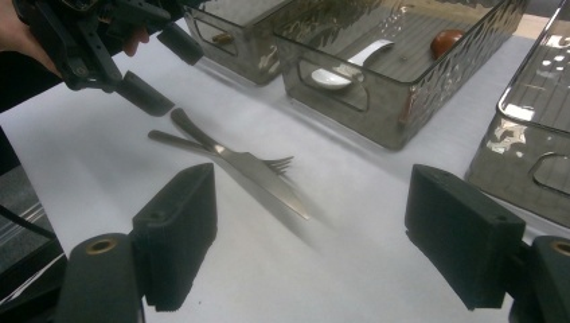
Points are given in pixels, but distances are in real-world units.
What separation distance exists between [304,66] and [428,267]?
7.83 inches

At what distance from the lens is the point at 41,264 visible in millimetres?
380

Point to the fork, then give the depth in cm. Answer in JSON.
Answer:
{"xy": [277, 163], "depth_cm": 28.1}

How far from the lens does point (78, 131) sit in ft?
1.195

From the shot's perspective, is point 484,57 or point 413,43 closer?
point 484,57

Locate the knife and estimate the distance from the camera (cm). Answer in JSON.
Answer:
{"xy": [260, 172], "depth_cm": 25.4}

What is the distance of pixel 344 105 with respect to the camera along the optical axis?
274 millimetres

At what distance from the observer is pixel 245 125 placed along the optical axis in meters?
0.323

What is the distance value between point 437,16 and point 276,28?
0.235m

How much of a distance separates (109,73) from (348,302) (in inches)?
9.38

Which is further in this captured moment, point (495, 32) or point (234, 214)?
point (495, 32)

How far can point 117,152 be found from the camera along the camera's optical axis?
12.89 inches

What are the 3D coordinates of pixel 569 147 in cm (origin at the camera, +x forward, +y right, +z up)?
(16.5, 16.2, 0.8)

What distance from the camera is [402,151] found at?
0.267 meters

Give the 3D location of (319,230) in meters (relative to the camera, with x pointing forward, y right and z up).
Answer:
(0.231, 0.027, -0.054)

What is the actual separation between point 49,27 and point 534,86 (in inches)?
16.60

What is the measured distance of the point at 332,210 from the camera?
24.1 centimetres

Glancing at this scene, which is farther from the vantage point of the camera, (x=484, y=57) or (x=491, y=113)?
(x=484, y=57)

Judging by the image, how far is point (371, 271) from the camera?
0.675 feet
